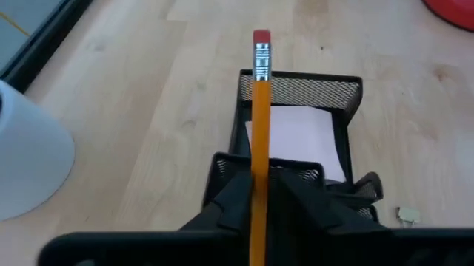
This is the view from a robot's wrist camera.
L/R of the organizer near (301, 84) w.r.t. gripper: right
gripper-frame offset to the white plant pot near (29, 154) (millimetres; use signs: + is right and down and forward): -170, 20, 68
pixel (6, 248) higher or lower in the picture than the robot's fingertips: lower
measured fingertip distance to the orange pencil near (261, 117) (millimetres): 29
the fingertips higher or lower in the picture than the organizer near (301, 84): lower
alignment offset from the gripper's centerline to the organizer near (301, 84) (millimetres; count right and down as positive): 42, -27
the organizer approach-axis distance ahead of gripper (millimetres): 109
